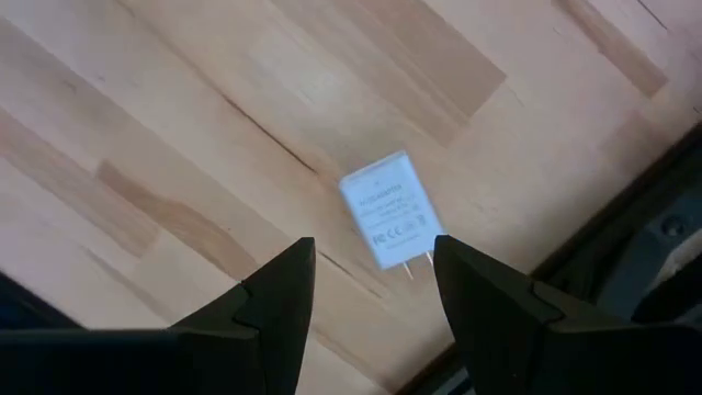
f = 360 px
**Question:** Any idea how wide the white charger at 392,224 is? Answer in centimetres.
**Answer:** 3.5

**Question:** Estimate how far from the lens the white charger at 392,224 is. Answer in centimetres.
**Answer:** 17.0

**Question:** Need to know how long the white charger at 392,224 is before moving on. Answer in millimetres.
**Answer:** 51

